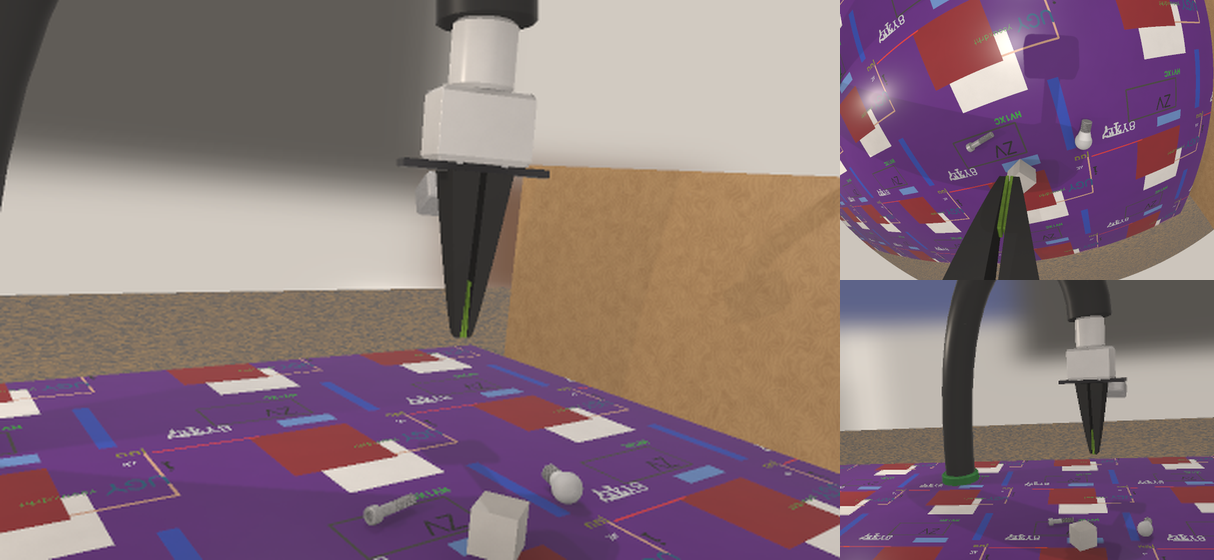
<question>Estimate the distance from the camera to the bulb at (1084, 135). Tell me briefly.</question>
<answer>The bulb at (1084, 135) sits about 8 inches away.</answer>
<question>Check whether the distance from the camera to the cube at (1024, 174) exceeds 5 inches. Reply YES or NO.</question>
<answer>YES</answer>
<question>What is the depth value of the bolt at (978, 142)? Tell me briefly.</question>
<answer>That's 9 inches.</answer>
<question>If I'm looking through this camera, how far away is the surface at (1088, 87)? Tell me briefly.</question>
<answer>8 inches, roughly.</answer>
